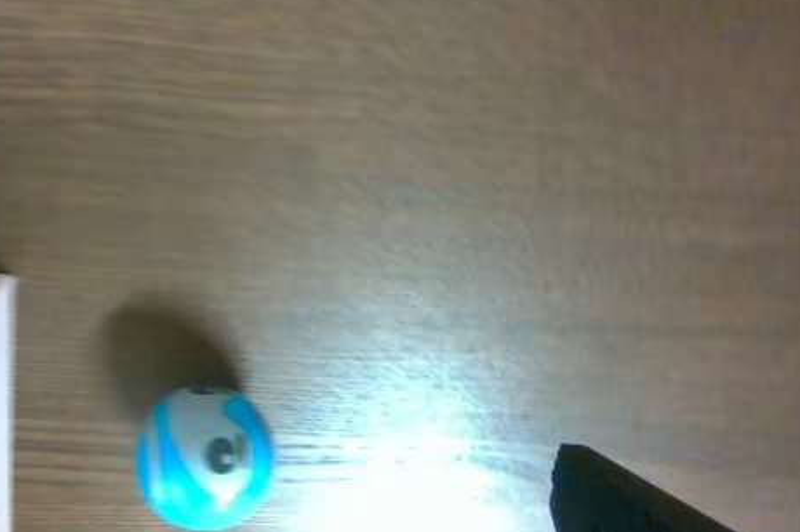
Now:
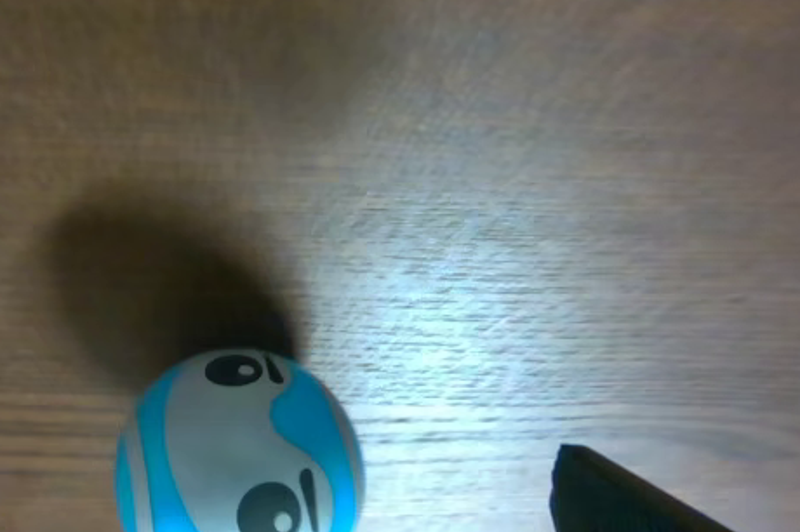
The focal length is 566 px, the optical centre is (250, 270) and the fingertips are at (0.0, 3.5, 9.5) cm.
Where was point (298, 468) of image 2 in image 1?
[235, 432]
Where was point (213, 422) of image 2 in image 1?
[191, 412]
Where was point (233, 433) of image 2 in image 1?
[201, 416]
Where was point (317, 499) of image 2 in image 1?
[245, 448]
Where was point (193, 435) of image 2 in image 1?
[181, 417]
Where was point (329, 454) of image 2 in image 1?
[253, 429]
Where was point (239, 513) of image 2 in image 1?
[202, 454]
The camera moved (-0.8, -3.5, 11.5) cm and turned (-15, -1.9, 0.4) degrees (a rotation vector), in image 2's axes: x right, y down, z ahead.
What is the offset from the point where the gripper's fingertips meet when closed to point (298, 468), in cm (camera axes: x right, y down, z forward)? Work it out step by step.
Match in image 1: (235, 432)
Lens distortion: small
Without the rotation = (235, 432) rotated by (15, 1.9, -0.4) degrees = (255, 280)
Shift in y = 280 - 468 = -188 px
Pixels from centre = 280 - 270 = 10 px
Depth = (focal length × move down - pixels from centre × move ahead) / shift = (566 × (-3.5) - 10 × 11.5) / (-188) = (-1981 - 115) / (-188) = -2096 / (-188) = 11.1 cm
Right of the camera = (x - centre x) × depth / focal length = (298 - 250) × 11.1 / 566 = 0.9 cm
Down from the camera = (y - centre y) × depth / focal length = (468 - 270) × 11.1 / 566 = 3.9 cm
Offset = (right, down, depth) - fingertips = (0.9, 3.9, 11.1) - (0.0, 3.5, 9.5) = (0.9, 0.4, 1.6) cm
If I closed now, would that point be between the fingertips? maybe
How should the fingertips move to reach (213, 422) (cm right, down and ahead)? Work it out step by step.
Match in image 1: (191, 412)
Lens distortion: small
Without the rotation = (191, 412) rotated by (15, 1.9, -0.4) degrees = (212, 261)
Shift in y = 261 - 422 = -161 px
Pixels from centre = 261 - 270 = -9 px
Depth = (focal length × move down - pixels from centre × move ahead) / shift = (566 × (-3.5) - (-9) × 11.5) / (-161) = (-1981 - (-103.5)) / (-161) = -1877.5 / (-161) = 11.7 cm
Right of the camera = (x - centre x) × depth / focal length = (213 - 250) × 11.7 / 566 = -0.8 cm
Down from the camera = (y - centre y) × depth / focal length = (422 - 270) × 11.7 / 566 = 3.1 cm
Offset = (right, down, depth) - fingertips = (-0.8, 3.1, 11.7) - (0.0, 3.5, 9.5) = (-0.8, -0.4, 2.2) cm
If I closed now, would that point be between the fingertips? no
